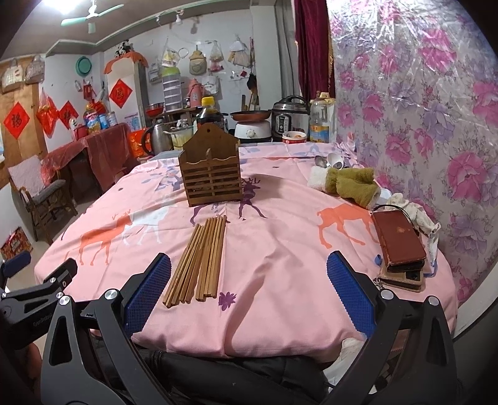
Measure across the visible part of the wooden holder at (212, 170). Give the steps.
Real size ~ 14.4 cm
Opposite edges: (179, 167), (239, 160)
Size in pixels = sqrt((239 - 179)**2 + (167 - 160)**2) = 60 px
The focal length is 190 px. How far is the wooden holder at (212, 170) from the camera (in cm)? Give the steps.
Distance from the camera = focal length * real size / size in pixels = 190 * 14.4 / 60 = 45.6 cm
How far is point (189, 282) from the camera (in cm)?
27.3
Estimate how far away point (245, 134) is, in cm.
106.4
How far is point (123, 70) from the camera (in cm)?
173.9
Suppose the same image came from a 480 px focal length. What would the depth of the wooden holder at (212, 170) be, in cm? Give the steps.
Distance from the camera = focal length * real size / size in pixels = 480 * 14.4 / 60 = 115.2 cm
